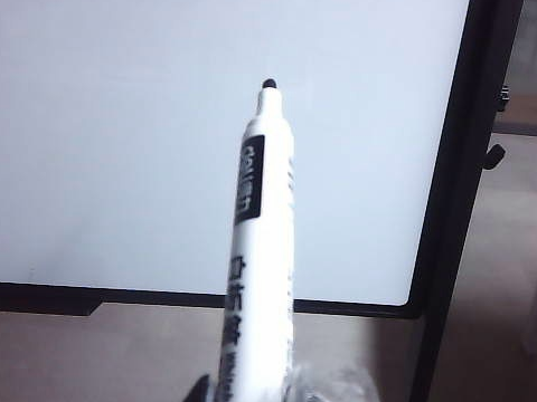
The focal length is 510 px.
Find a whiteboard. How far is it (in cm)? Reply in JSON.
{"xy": [111, 49], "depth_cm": 41.0}
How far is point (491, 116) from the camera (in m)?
0.425
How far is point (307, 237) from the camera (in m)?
0.491
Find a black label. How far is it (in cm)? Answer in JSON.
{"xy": [247, 203], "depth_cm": 11.8}
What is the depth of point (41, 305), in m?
0.494
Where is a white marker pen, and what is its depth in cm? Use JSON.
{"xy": [257, 334], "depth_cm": 9.7}
